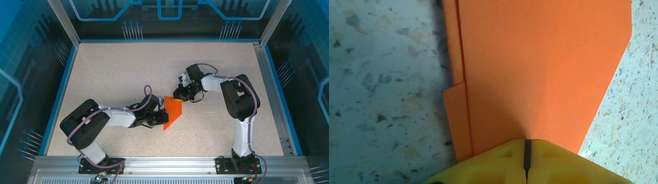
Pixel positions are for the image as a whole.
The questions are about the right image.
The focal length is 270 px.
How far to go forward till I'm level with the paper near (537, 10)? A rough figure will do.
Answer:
Still 2 cm.
